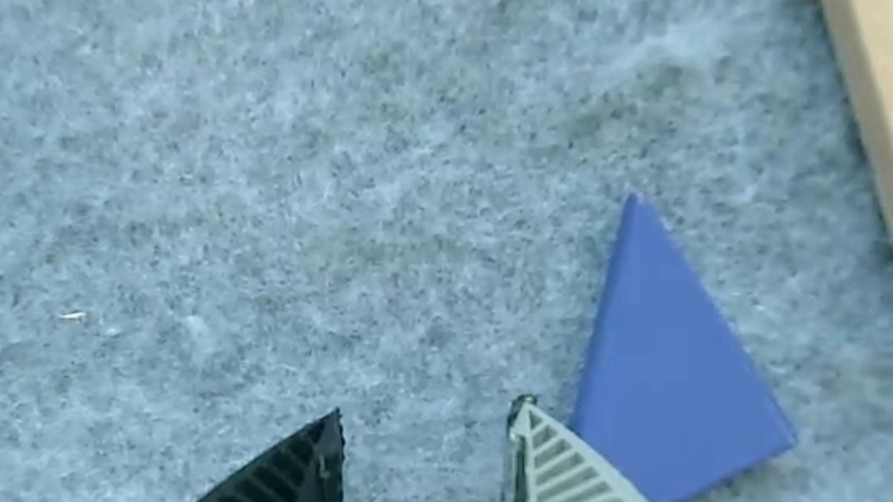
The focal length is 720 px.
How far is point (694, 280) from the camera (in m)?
0.112
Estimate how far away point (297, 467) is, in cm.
11.2
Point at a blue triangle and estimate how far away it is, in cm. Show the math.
Position in the image: (678, 408)
Endpoints: (575, 409), (721, 315)
Span in pixels = sqrt((721 - 575)**2 + (409 - 315)**2) = 174 px
Actual span ~ 2.7 cm
Distance = focal length * actual span / span in pixels = 720 * 2.7 / 174 = 11.2 cm
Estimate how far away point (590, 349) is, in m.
0.120
